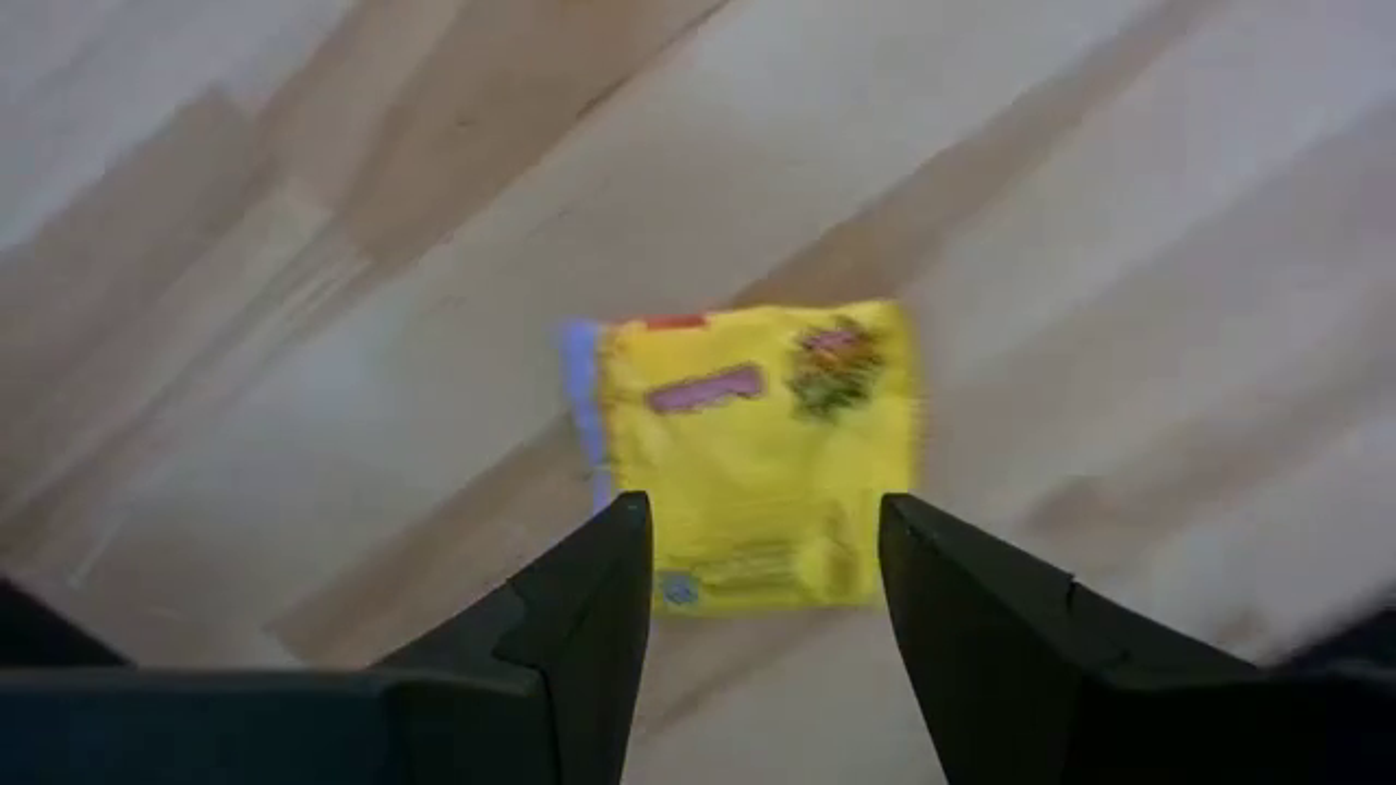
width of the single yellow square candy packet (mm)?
approx. 78 millimetres
